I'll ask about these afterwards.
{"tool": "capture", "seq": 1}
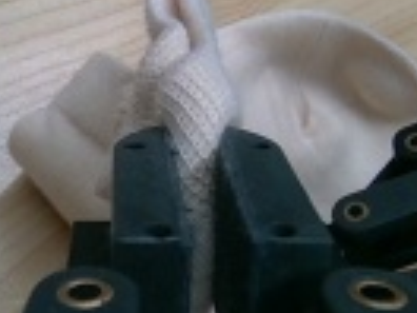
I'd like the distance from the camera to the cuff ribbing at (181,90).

About 11.0 centimeters

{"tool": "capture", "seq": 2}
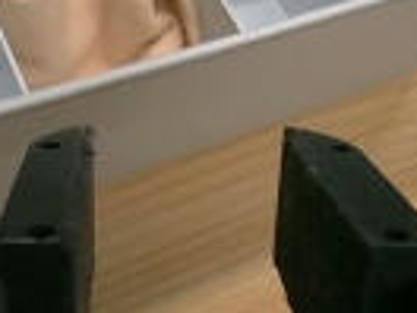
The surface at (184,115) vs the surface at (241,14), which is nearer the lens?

The surface at (184,115)

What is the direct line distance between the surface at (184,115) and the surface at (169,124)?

About 0.5 centimeters

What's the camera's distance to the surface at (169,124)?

About 18.5 centimeters

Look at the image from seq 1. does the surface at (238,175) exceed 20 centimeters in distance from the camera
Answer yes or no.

No

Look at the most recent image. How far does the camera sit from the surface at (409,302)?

About 7.7 centimeters

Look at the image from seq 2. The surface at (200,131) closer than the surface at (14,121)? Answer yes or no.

No

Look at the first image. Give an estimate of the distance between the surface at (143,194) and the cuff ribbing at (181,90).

About 2.6 centimeters

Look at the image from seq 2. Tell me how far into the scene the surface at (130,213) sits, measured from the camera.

About 21.3 centimeters

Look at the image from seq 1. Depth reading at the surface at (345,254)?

About 15.2 centimeters

